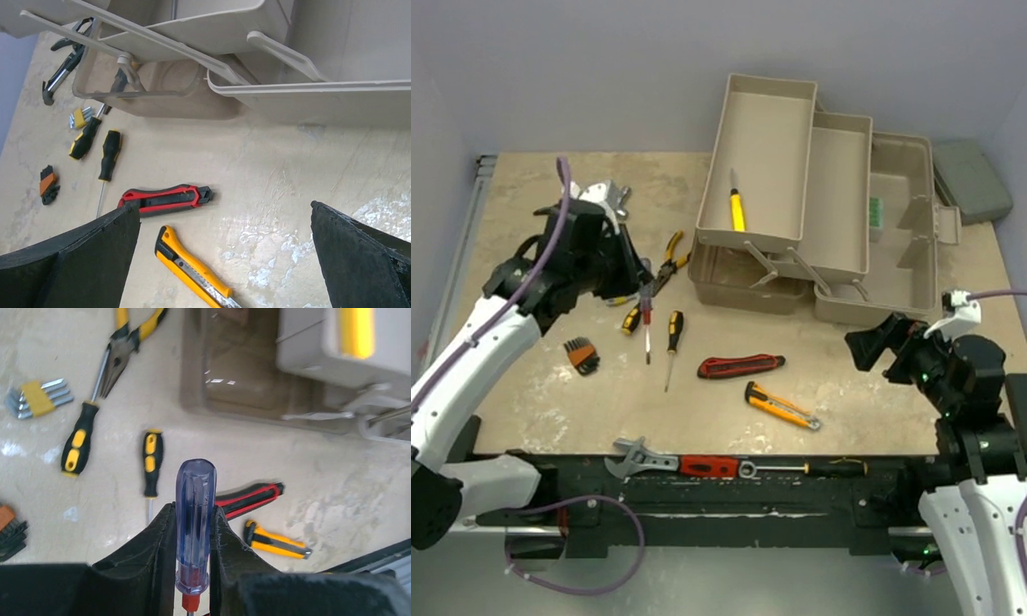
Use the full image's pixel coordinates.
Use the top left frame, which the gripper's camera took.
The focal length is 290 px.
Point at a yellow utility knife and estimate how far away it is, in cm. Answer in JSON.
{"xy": [196, 269], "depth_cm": 32.0}
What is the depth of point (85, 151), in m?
0.496
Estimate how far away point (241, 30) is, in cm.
19.7
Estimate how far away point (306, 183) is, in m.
0.299
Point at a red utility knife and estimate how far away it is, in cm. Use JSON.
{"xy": [166, 198], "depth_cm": 37.2}
